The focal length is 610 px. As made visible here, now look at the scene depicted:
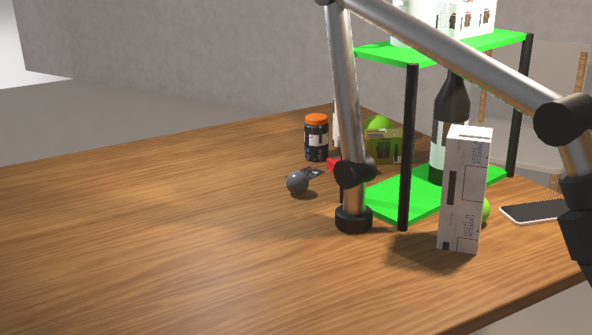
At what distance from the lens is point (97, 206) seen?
1.312 m

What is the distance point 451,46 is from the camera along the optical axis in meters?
0.877

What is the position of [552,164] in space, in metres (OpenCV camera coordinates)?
(0.983, -0.012, 2.331)

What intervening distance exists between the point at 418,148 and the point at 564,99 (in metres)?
0.844

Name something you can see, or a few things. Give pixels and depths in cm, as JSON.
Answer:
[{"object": "box", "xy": [466, 15], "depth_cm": 123.7}, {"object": "phone", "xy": [534, 211], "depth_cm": 124.5}, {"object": "ball", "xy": [297, 182], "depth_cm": 132.1}]

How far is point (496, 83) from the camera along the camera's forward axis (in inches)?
32.22

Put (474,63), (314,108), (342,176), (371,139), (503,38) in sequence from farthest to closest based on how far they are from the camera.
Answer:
(314,108) → (371,139) → (503,38) → (342,176) → (474,63)

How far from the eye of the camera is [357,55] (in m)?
1.168

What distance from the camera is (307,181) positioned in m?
1.331

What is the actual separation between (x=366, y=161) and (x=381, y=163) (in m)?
0.347

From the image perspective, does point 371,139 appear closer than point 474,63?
No

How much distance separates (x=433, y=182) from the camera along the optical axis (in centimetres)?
136.2

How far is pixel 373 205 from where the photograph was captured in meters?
1.273

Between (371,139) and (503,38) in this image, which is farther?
(371,139)

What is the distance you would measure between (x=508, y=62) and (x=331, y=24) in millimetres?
1778

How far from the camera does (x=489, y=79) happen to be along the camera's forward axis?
0.826 meters

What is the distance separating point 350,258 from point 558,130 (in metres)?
0.472

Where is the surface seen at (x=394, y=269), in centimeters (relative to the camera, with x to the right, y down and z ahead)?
(17.3, 18.0, 107.0)
